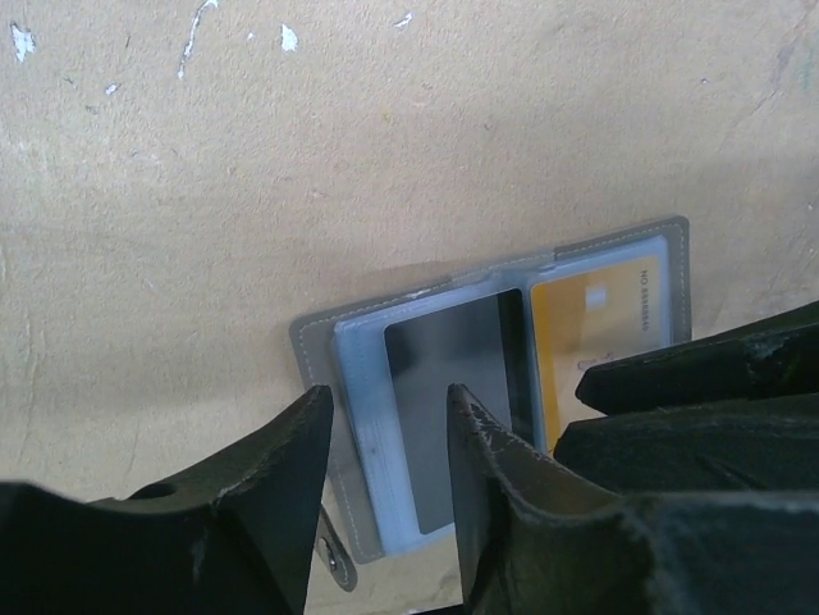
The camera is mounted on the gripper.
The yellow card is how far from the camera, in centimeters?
About 18.9 cm.

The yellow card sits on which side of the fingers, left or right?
Right.

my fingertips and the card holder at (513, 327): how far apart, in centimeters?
About 5.8 cm.

